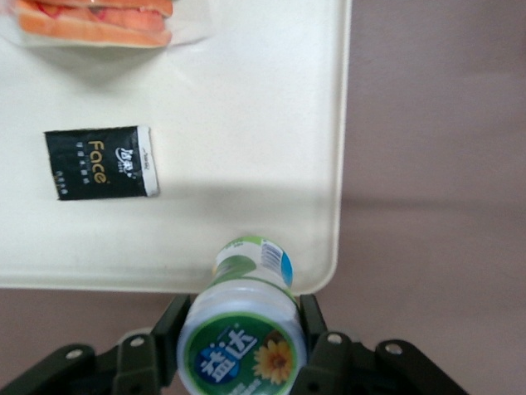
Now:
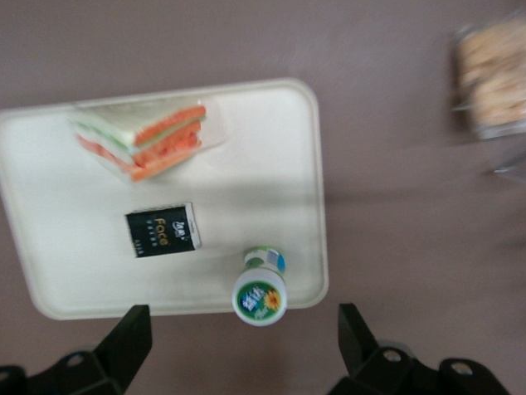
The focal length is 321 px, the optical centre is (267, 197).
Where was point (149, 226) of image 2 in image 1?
[80, 152]
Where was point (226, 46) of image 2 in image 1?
out of view
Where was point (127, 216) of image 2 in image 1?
[47, 134]
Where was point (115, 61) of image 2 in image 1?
out of view
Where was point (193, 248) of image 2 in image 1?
[145, 193]
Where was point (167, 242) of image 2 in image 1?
[105, 179]
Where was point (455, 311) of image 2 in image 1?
[503, 317]
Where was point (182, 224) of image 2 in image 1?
[129, 153]
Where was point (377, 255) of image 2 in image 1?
[408, 229]
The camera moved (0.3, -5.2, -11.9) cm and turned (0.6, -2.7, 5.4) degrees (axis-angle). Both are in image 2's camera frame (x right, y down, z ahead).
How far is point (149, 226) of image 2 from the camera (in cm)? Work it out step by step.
Match in image 1: (80, 152)
Lens distortion: small
Without the rotation = (80, 152) rotated by (-0.6, 2.7, -5.4) degrees = (97, 173)
Disparity in y = 173 − 226 = -53 px
Pixels from centre = 173 − 197 = -24 px
Depth = (focal length × move down − pixels from centre × move ahead) ÷ disparity = (321 × (-5.2) − (-24) × (-11.9)) ÷ (-53) = (-1669.2 − 285.6) ÷ (-53) = -1954.8 ÷ (-53) = 36.9 cm
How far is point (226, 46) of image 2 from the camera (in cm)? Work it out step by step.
Match in image 1: out of view, so can't triangulate
Estimated depth ≈ 34.0 cm
